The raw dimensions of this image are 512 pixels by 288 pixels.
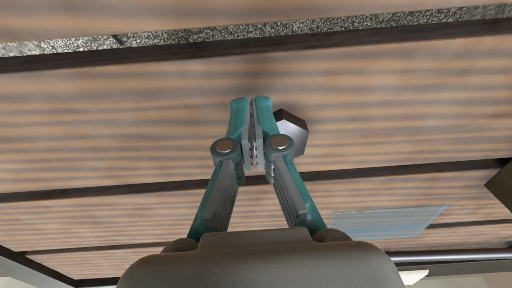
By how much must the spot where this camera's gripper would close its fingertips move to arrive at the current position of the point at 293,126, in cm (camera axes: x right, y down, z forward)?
(3.2, -0.1, 3.1)

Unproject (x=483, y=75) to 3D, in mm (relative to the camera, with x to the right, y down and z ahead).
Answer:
(175, -53, 162)

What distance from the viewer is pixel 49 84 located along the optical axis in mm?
154

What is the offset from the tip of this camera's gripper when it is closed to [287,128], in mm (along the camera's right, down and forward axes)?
(27, 1, 30)

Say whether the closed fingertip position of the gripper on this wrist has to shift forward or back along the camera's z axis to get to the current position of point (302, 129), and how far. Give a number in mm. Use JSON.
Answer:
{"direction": "forward", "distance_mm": 35}

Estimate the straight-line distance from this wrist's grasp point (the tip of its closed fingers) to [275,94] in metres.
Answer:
0.044

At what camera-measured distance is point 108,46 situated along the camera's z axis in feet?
3.039

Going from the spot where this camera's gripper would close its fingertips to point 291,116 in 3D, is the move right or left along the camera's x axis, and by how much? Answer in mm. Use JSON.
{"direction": "right", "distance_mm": 32}

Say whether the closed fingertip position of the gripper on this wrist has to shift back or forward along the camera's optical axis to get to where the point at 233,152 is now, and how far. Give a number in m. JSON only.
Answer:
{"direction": "back", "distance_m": 0.037}

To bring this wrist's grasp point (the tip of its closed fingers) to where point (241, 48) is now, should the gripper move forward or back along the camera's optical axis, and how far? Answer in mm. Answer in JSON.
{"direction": "forward", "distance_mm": 18}

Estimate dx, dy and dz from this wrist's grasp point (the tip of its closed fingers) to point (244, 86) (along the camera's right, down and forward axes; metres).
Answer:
(-0.006, -0.031, 0.025)

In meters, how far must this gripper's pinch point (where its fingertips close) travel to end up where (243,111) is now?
0.014

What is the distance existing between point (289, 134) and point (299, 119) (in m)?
0.021

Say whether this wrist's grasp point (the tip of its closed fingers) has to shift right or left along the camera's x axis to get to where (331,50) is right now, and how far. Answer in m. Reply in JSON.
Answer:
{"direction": "right", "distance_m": 0.054}

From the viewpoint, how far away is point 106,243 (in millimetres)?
332

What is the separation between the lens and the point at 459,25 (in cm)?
16.2

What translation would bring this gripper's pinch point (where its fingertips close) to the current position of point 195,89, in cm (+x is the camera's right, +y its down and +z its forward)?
(-4.4, -2.9, 2.5)

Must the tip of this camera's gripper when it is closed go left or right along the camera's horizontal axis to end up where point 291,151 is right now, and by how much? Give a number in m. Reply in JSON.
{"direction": "right", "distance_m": 0.019}

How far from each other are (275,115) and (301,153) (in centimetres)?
4.2

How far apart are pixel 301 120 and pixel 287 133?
0.024 meters
